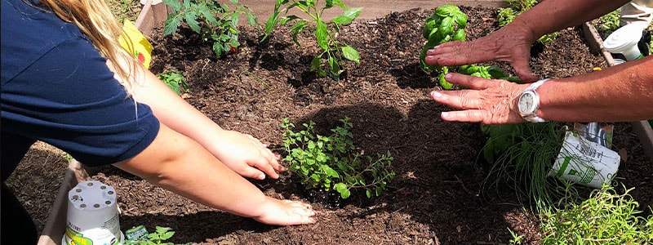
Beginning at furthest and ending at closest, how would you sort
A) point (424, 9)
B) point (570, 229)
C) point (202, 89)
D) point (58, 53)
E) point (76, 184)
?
1. point (424, 9)
2. point (202, 89)
3. point (76, 184)
4. point (570, 229)
5. point (58, 53)

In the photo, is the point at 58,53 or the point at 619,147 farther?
the point at 619,147

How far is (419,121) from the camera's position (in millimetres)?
2898

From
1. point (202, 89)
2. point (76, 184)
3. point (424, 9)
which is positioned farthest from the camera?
point (424, 9)

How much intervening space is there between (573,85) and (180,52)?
2.11 metres

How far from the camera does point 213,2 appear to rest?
3.18 meters

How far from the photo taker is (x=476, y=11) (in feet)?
12.0

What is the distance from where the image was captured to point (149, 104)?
2.17m

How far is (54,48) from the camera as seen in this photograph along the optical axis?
1.42 metres

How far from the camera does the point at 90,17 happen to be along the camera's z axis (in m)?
1.61

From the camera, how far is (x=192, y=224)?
2469mm

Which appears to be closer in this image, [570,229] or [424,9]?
[570,229]

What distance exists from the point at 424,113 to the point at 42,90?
1.90 meters

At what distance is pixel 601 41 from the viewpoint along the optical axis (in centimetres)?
329

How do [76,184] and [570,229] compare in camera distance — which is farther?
[76,184]

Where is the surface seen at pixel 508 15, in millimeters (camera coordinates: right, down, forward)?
(1051, -621, 3459)

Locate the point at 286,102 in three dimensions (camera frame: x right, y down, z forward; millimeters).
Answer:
(-201, -101, 3029)

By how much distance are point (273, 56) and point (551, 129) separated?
4.97ft

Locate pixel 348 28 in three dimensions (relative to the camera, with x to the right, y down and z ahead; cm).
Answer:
(13, -56, 354)

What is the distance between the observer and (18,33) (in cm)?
139

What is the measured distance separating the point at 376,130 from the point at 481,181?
0.55 m

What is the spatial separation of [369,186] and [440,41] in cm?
82

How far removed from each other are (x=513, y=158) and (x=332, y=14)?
1557 mm
